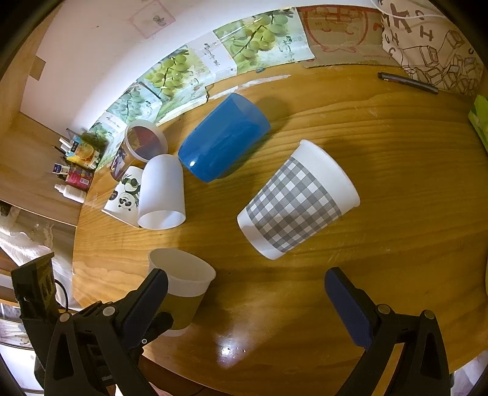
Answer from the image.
depth of the panda cup at (122,204)
Report lengths in inches. Number only.
=> 9.1
Find the depth of the white cup at (309,193). Report lengths in inches. Number only.
=> 4.8
the white cup at (309,193) how wide
Report lengths in inches. Number only.
=> 2.1
How far away from the viewer does the blue cup at (236,124) sit in inches? Number only.
=> 7.2
